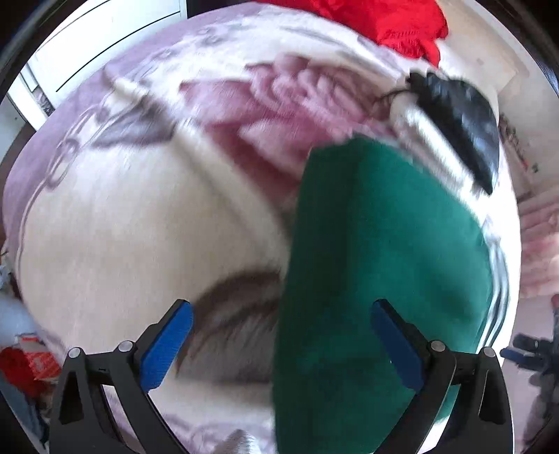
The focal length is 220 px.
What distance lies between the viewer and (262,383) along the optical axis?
20.1cm

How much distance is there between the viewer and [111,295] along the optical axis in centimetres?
19.4

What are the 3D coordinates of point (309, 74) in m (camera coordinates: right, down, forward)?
(0.059, -0.326, 0.340)

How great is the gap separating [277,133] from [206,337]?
27.2 cm

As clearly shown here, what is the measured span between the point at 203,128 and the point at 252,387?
333mm

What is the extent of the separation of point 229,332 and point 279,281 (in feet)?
0.258

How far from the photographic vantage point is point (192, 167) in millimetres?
244

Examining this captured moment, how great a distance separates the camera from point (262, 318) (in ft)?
0.717

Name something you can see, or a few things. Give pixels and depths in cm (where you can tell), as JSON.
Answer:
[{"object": "flowered blanket", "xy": [139, 227], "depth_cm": 21.7}, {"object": "folded green jacket", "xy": [380, 279]}, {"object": "black garment", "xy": [461, 129]}]

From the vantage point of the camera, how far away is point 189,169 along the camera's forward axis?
0.243m

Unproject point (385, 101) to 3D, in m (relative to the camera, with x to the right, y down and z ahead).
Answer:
(0.222, -0.287, 0.349)

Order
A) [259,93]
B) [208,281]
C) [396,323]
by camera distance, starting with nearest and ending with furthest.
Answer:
[396,323]
[208,281]
[259,93]

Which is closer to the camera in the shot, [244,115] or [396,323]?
[396,323]

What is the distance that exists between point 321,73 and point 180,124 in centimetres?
30.2

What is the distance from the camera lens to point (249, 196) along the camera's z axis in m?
0.243

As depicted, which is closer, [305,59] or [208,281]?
[208,281]

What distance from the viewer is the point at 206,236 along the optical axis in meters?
0.228

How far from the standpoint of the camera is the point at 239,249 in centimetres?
23.1
